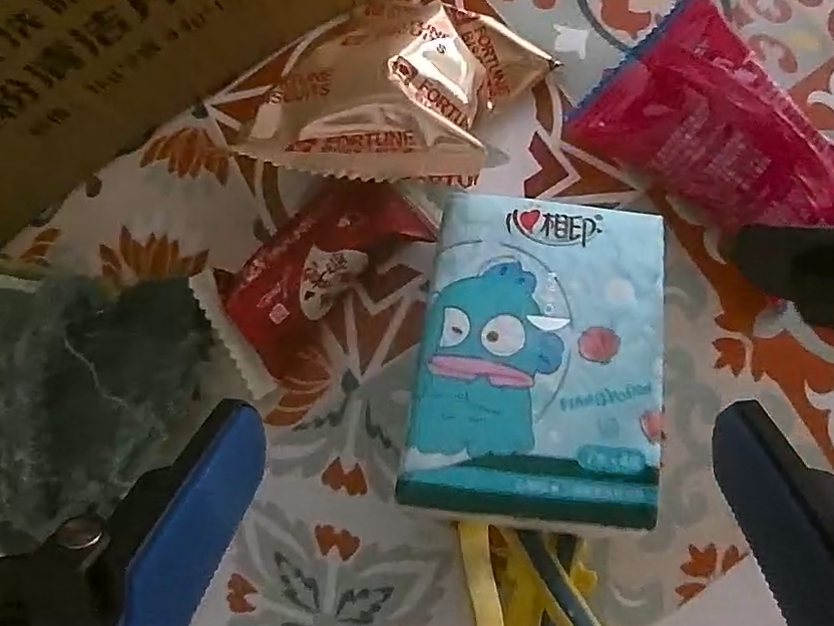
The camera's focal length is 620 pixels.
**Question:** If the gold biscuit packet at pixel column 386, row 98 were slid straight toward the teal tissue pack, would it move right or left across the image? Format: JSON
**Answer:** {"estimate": "right"}

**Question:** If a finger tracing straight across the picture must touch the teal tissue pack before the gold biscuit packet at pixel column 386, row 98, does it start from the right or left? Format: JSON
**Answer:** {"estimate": "right"}

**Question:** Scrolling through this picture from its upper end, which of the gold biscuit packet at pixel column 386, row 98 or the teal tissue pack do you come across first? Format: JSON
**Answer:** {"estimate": "the gold biscuit packet"}

